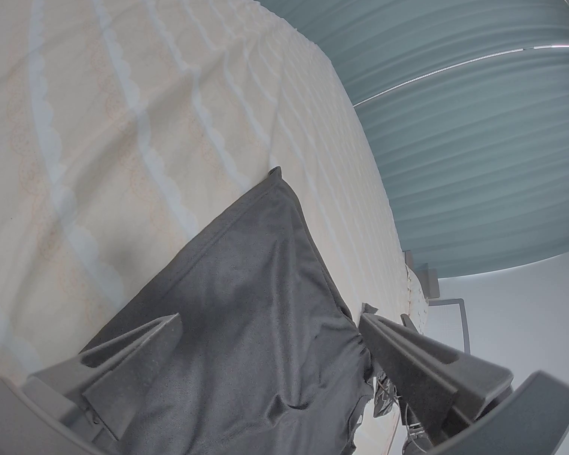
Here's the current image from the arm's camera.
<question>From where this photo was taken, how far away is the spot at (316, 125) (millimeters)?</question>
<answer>425 millimeters</answer>
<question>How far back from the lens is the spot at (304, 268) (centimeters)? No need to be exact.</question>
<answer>26 centimeters</answer>
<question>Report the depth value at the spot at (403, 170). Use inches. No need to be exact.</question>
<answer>51 inches</answer>
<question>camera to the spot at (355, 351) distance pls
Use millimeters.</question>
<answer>362 millimeters</answer>
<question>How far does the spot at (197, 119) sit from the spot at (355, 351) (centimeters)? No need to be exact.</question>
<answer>48 centimeters</answer>
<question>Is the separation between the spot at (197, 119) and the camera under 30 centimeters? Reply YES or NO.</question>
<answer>YES</answer>
